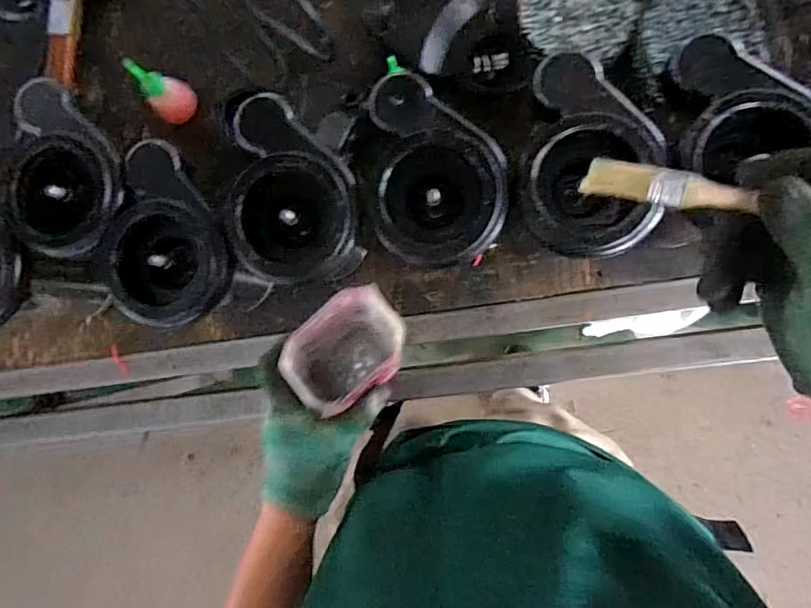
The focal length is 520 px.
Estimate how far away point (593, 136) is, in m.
0.409
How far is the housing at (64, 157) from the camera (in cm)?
50.2
